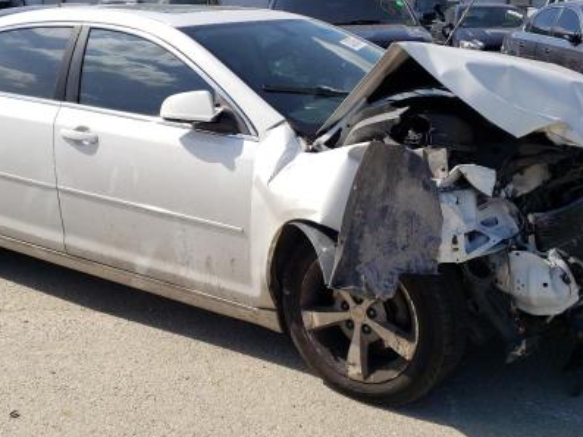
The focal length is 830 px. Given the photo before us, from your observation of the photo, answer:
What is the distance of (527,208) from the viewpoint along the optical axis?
346 cm

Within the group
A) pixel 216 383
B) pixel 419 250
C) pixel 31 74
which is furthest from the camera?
pixel 31 74

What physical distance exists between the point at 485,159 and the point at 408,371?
920 mm

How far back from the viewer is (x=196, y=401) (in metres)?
3.63

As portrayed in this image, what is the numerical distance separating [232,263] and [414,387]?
0.97 metres

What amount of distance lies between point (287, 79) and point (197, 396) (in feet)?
5.17

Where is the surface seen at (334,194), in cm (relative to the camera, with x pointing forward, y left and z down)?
(335, -17, -10)

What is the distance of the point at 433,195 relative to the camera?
3151 mm

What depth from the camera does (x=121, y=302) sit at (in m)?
4.74

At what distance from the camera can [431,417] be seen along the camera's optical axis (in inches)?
137

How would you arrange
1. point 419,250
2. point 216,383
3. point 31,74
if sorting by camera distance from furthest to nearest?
1. point 31,74
2. point 216,383
3. point 419,250

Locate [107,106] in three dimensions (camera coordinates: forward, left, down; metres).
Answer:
(4.19, 0.94, -0.57)

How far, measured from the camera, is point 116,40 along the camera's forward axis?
427 cm

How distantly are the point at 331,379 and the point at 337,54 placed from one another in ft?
6.22

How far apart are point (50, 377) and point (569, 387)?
2.32m

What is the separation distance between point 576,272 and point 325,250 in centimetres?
103

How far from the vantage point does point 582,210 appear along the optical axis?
11.4 feet

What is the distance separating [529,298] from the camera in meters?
3.22

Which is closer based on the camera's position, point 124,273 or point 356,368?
point 356,368

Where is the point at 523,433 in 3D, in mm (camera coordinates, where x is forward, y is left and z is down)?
(3380, -917, 848)

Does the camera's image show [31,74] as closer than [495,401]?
No

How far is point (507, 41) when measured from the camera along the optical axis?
1118cm
